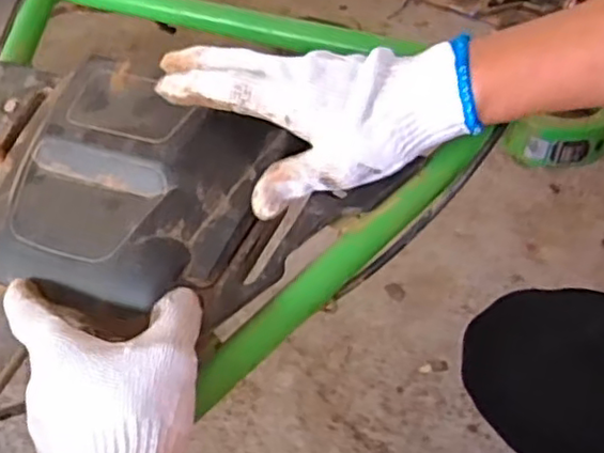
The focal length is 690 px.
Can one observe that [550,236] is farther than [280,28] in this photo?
Yes

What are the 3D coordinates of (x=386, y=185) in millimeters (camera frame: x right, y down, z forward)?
(55, -27, 455)

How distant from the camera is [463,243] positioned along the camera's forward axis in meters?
1.059

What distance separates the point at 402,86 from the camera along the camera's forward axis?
1.413 ft

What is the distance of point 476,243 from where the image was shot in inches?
41.76

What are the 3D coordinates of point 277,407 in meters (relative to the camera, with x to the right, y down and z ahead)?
(-0.032, 0.234, 0.886)

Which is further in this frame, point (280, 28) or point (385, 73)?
point (280, 28)

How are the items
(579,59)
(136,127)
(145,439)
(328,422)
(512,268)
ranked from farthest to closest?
1. (512,268)
2. (328,422)
3. (136,127)
4. (579,59)
5. (145,439)

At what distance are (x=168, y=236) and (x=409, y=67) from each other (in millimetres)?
184

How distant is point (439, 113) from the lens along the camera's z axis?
424mm

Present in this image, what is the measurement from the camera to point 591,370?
1.675 feet

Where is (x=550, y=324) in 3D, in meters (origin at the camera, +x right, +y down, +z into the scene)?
(0.192, 0.076, 0.538)

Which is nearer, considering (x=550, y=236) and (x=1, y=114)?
(x=1, y=114)

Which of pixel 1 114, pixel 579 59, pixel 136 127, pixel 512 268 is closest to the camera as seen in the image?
pixel 579 59

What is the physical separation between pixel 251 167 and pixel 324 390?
52.6 cm

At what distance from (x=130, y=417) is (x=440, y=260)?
0.764m

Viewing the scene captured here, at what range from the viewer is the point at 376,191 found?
1.483 feet

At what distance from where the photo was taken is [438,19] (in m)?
1.511

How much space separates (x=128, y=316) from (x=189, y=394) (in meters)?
0.077

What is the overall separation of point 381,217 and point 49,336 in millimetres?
216

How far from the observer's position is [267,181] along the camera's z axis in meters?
0.437

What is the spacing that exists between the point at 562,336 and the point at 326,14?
124.6 centimetres

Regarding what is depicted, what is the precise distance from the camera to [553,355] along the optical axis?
0.521m
